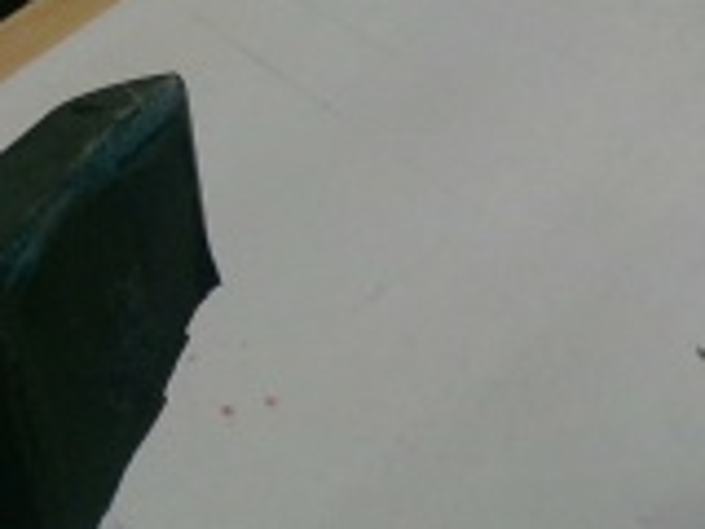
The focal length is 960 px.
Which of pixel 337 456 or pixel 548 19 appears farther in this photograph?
pixel 548 19

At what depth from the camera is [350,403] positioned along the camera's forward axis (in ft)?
0.781

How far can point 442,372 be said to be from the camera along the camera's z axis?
233 millimetres

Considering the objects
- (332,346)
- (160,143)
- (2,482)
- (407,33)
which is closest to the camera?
(2,482)

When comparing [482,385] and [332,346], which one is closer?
[482,385]

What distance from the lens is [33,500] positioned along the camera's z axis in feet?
0.263

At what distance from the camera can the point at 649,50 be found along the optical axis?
0.899 feet

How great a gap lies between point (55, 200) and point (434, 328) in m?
0.167

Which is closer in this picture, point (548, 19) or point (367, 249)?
point (367, 249)

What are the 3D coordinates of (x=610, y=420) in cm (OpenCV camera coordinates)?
(5.6, 3.4, 20.6)

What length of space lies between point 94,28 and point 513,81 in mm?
206

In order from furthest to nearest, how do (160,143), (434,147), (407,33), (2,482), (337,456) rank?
(407,33), (434,147), (337,456), (160,143), (2,482)

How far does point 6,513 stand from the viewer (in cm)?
8.1

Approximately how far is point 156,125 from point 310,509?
0.143 meters

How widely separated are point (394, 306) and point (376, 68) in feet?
0.340

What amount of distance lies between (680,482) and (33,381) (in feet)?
0.490

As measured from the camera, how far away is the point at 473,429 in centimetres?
21.9

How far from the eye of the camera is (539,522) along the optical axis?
199 millimetres

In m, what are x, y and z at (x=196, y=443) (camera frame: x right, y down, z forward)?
(-0.037, 0.044, 0.250)

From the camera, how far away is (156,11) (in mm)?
409

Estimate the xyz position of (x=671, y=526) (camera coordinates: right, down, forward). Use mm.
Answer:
(63, 52, 186)

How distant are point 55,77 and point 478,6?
0.180 meters

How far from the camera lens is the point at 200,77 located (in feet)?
1.184
